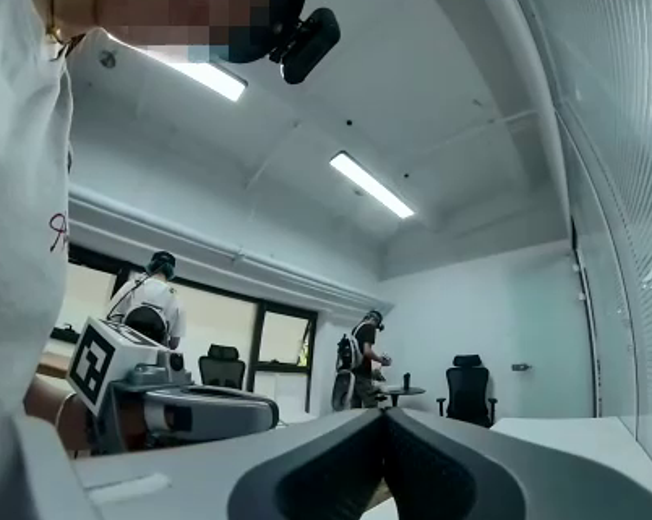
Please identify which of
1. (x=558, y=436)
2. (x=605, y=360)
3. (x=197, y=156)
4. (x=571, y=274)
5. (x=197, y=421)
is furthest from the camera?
(x=197, y=156)

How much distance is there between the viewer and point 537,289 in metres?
2.14

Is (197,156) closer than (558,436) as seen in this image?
No

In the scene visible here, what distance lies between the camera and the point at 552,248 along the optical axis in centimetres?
213.0

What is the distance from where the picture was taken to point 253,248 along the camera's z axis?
3151 millimetres

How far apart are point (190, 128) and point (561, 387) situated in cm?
501.0

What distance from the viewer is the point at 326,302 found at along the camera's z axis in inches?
142.29

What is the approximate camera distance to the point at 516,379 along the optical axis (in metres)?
1.99

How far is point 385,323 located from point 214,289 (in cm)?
260.1

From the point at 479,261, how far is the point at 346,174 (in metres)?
2.09

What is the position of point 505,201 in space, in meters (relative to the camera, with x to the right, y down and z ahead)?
(2.447, -0.910, 2.859)

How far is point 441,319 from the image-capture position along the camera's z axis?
3069mm

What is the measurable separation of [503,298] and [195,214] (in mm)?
3780

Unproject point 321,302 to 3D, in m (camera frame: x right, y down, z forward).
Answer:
(-0.070, 0.611, 3.610)

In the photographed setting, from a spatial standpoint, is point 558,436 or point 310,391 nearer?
point 558,436

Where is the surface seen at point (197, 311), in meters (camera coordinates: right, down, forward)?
(-1.598, 0.591, 2.949)

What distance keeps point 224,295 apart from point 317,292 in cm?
122.0

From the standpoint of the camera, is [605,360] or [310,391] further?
[310,391]

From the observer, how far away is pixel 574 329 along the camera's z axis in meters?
1.65

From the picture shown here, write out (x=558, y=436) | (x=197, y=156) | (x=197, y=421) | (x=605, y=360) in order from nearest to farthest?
(x=197, y=421) → (x=558, y=436) → (x=605, y=360) → (x=197, y=156)

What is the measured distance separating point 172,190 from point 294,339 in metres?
2.52

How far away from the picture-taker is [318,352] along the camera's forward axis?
11.774 ft

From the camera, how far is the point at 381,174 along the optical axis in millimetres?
2968
